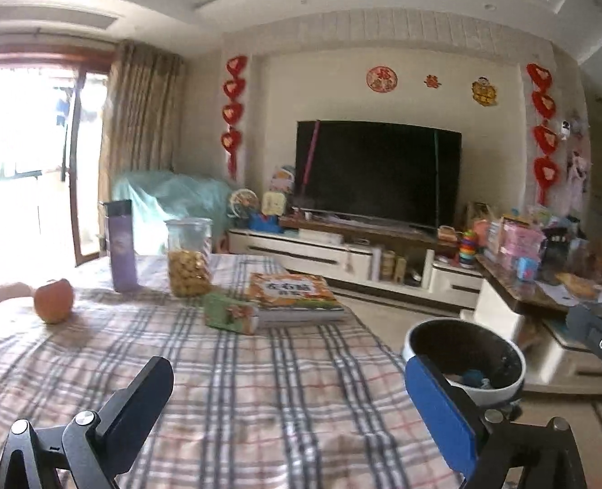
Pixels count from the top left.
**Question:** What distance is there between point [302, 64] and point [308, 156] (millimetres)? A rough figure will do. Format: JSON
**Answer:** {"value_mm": 955}

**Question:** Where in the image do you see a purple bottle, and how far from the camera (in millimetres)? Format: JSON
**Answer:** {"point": [121, 245], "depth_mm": 494}

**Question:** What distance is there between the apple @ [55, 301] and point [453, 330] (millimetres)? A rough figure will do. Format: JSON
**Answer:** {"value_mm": 709}

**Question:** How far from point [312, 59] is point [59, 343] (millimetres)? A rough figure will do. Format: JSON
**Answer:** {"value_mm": 2546}

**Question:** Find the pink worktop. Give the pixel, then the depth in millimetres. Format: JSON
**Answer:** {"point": null, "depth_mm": null}

